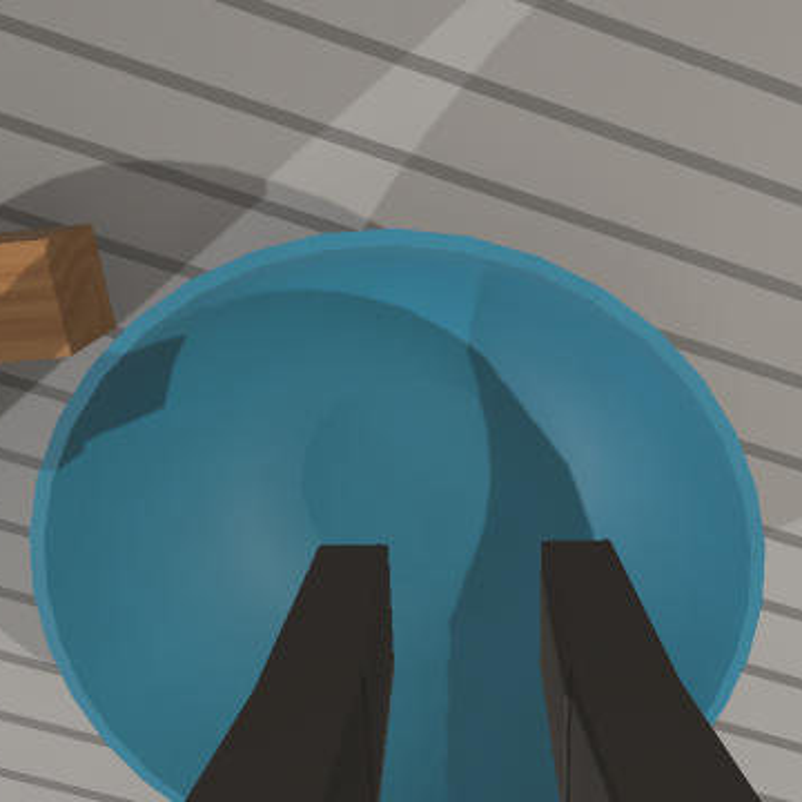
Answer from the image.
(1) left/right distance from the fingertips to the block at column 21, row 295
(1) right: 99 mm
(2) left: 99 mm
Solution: 2
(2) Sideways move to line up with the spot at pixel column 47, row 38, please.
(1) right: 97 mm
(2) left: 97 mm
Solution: 2
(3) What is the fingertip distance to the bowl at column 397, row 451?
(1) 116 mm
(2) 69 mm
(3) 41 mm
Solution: 1
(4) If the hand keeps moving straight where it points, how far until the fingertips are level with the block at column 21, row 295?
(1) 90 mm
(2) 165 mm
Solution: 1
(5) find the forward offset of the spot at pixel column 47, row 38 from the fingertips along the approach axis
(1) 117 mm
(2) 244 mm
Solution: 1
